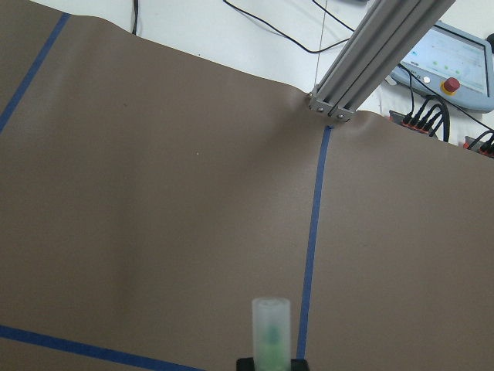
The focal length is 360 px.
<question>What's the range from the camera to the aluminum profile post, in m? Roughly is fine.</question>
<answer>0.40 m from the camera.</answer>
